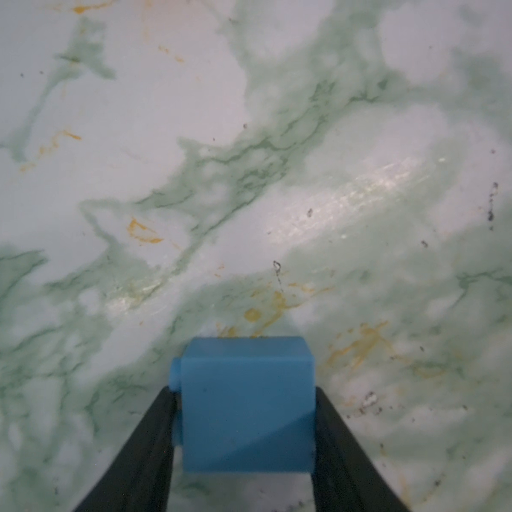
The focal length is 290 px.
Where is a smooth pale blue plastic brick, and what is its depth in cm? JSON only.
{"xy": [243, 381], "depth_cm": 8.2}
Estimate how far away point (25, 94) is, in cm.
9.6
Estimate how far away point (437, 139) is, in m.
0.10
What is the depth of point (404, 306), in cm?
9.7
